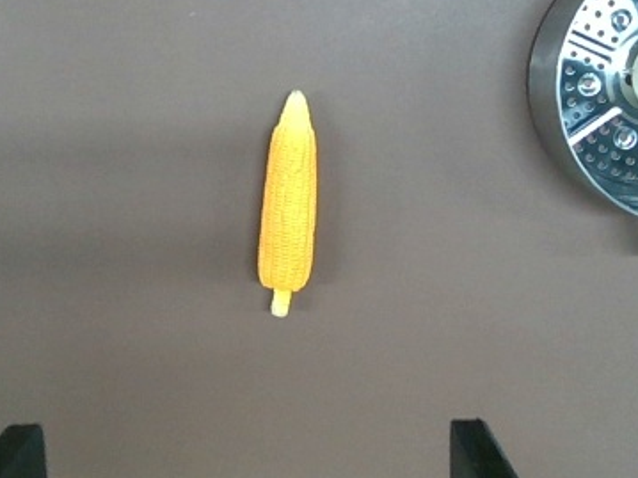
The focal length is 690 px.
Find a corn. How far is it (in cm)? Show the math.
Pixel: (288, 187)
Edge pixels: (280, 317), (299, 92)
Apparent size = √((299 − 280)² + (317 − 92)²) = 226 px
Physical size ≈ 21.0 cm
Depth = focal length × physical size / apparent size = 690 × 21.0 / 226 = 64.1 cm
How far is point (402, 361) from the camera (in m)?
0.674
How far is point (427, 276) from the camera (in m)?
0.658
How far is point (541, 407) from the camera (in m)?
0.676
